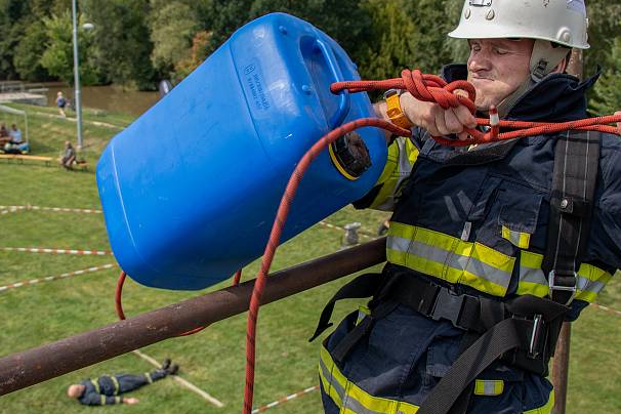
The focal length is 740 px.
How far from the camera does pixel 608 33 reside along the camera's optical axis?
23362mm

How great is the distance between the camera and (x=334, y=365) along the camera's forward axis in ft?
7.62

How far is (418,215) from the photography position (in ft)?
7.54

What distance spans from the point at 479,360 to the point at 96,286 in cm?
970

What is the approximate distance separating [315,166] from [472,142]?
1.46 ft

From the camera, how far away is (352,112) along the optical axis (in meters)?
2.03

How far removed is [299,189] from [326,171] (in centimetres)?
9

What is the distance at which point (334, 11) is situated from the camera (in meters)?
34.4

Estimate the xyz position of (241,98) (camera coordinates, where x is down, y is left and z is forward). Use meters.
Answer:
(-0.28, 0.18, 1.94)

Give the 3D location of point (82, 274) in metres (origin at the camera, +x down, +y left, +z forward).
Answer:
(1.04, 3.53, 11.53)

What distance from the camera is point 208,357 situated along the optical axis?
27.8 feet

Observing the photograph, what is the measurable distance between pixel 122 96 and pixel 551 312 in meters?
50.3

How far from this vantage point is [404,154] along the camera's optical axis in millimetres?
2364

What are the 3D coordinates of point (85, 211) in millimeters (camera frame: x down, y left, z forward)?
(98, 4710, 15612)

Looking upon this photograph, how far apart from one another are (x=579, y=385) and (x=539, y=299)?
20.0 feet

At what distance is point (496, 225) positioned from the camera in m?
2.14

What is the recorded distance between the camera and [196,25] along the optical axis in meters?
37.9

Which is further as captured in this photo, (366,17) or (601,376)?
(366,17)

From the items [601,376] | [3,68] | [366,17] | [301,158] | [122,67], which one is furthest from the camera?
[3,68]

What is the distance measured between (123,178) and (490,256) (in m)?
1.11

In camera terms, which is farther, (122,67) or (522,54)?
(122,67)

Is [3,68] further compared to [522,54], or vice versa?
[3,68]

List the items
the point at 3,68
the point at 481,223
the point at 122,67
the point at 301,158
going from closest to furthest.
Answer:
the point at 301,158 → the point at 481,223 → the point at 122,67 → the point at 3,68
